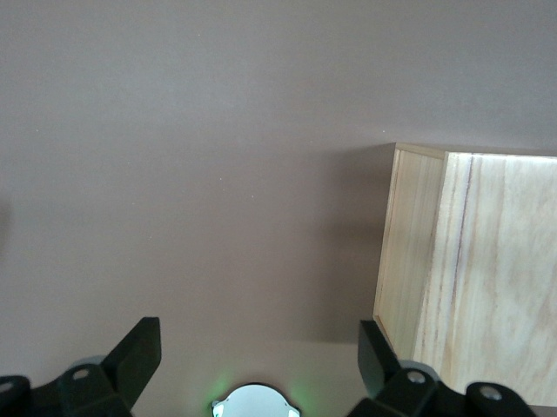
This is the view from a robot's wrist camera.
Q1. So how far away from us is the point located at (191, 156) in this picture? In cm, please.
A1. ~60.8 cm.

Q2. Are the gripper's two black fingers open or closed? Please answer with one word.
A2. Open

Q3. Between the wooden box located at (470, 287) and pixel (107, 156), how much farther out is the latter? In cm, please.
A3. ~18.6 cm.

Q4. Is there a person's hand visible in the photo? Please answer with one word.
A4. No

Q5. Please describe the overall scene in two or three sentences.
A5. A pale wooden block-like object with visible grain stands at the right against a plain, greyish-brown surface. Two black gripper fingers enter from the bottom of the view, with a rounded white object between them and a faint green glow nearby.

